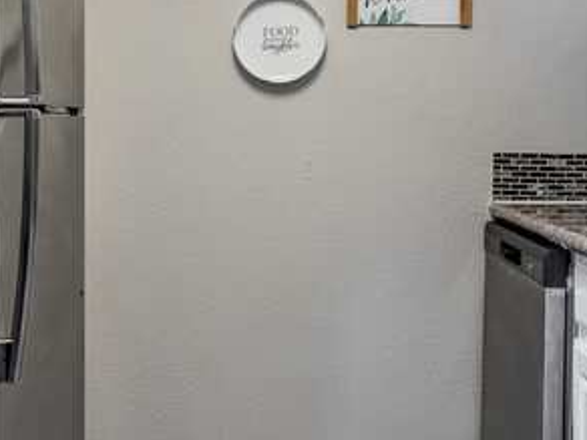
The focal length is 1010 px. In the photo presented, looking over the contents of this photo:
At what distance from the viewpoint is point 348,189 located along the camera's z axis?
2.87 metres

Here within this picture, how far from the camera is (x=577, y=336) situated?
2136 mm

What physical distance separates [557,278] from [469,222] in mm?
697

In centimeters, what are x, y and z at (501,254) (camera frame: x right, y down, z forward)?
(54, 9, 263)

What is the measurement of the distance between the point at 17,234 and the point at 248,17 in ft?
3.90

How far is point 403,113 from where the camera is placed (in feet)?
9.38

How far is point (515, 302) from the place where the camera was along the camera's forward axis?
7.97 feet

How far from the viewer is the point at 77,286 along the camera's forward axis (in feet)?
7.74

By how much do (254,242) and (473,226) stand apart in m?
0.62

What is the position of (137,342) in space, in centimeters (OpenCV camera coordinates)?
(-44, 35, 289)

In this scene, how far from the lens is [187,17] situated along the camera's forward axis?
2840mm

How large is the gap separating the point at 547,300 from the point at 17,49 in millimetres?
1210

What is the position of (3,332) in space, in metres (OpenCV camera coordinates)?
(-0.51, 0.20, 1.80)

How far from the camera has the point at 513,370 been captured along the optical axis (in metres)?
2.47

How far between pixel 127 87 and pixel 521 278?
122 centimetres

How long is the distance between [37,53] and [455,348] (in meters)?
1.54

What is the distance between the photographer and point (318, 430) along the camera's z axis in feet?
9.53

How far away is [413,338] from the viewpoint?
9.50ft
